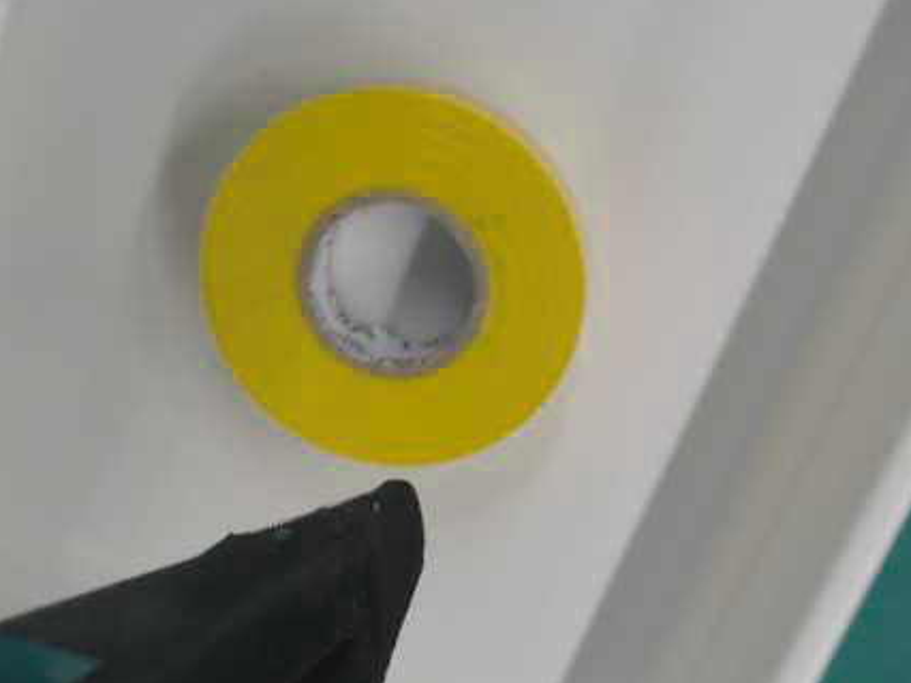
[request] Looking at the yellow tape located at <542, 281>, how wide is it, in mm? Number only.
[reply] 72
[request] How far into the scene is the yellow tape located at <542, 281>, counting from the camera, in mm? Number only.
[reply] 259
